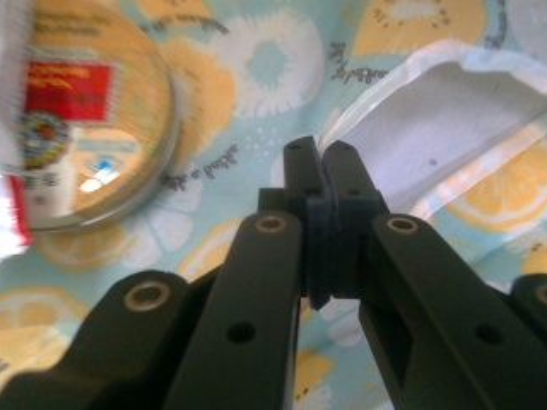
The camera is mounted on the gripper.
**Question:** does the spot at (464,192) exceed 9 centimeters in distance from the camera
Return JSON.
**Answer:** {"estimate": true}

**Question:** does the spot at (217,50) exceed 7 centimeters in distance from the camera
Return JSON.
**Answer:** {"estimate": true}

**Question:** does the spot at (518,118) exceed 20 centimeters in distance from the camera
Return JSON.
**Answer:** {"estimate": false}

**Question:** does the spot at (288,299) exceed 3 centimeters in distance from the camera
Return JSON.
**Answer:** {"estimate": true}

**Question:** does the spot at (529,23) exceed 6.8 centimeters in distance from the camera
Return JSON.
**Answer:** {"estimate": true}

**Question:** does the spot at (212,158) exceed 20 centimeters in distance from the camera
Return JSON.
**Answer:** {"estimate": false}

